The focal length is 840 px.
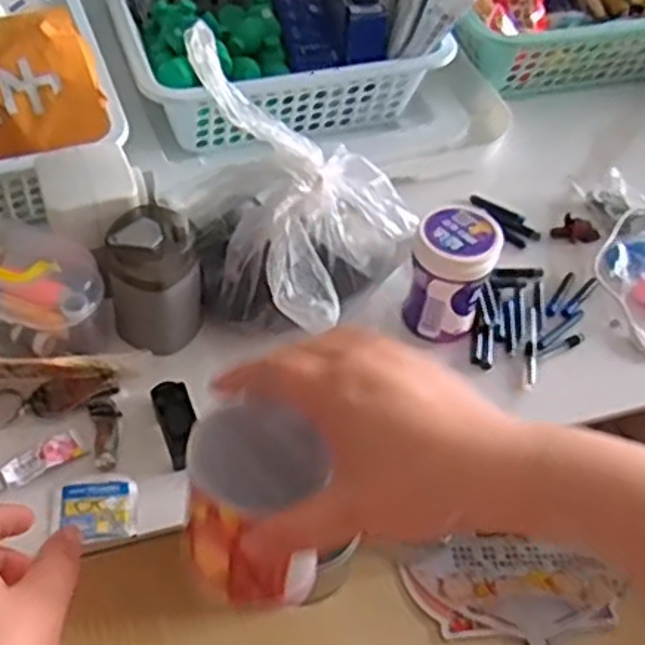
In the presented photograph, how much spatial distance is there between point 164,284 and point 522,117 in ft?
1.259

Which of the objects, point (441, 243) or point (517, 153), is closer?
point (441, 243)

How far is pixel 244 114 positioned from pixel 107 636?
379 millimetres

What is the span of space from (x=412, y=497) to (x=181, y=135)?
442 millimetres

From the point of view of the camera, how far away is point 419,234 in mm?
542

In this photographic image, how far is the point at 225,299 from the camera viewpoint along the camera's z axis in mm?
552

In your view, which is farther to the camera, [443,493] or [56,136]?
[56,136]

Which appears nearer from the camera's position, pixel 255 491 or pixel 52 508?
pixel 255 491

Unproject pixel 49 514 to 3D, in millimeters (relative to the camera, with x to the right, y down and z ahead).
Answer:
(-160, 112, 477)

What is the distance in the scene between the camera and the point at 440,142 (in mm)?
717

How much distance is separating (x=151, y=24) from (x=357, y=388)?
0.493 meters

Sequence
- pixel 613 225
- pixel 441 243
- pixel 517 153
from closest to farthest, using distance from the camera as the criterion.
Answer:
pixel 441 243 < pixel 613 225 < pixel 517 153

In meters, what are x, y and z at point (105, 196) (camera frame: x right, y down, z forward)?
(-0.138, -0.081, 0.531)

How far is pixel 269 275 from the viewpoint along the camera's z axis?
0.536 m

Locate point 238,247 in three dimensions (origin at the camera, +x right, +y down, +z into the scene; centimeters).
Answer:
(-5.5, -4.8, 54.6)

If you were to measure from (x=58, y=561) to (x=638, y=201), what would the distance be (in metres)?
0.531

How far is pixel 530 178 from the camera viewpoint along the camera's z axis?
75.7 centimetres

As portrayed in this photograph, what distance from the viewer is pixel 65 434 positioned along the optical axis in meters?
0.512

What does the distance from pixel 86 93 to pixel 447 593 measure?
45.4cm

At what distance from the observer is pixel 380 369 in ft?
1.202

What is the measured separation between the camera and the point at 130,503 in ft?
1.585

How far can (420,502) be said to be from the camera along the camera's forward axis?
34.0 cm

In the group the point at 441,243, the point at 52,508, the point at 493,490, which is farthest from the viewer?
the point at 441,243
